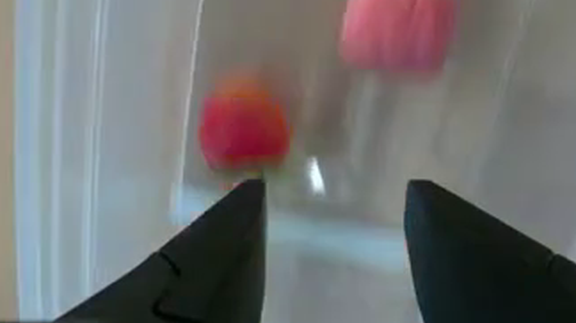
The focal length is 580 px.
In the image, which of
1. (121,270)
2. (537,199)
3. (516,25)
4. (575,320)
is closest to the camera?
(575,320)

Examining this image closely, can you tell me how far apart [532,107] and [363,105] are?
0.142 ft

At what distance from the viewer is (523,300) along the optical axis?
66 millimetres

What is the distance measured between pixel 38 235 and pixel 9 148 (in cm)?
3.0

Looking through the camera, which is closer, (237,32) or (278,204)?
(237,32)

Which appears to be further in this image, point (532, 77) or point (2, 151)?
point (2, 151)

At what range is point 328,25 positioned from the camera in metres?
0.139

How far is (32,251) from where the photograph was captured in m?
0.180

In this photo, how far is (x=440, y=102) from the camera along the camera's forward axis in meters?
0.147

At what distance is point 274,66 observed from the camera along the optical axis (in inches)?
5.72

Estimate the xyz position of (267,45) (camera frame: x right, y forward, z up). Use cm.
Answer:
(-0.5, 14.3, 2.9)

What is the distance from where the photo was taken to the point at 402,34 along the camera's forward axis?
0.137 m

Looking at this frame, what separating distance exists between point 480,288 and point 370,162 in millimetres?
82

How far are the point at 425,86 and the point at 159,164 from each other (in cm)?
7.6

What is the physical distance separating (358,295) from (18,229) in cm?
10.5

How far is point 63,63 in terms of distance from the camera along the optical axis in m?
0.149

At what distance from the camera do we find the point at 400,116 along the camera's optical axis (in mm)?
150

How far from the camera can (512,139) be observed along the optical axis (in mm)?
151

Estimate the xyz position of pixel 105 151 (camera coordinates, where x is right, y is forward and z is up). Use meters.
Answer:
(-0.051, 0.161, 0.003)

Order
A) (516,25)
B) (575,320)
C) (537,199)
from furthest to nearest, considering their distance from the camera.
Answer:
(537,199) → (516,25) → (575,320)

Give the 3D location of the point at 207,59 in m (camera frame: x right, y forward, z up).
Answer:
(-0.021, 0.146, 0.026)

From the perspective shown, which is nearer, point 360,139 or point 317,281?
point 360,139

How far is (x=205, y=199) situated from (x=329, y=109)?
45 millimetres
